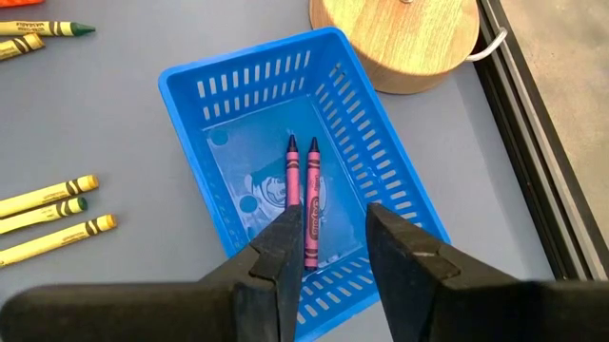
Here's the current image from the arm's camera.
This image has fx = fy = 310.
Operator: Is the blue tray at column 284, row 123 positioned to the left or right of the gripper in this frame?
Robot: Should be left.
Operator: Looking down the gripper's axis, how far ahead of the tips is the blue tray at column 284, row 123? (in meters)
Robot: It's 0.129 meters.
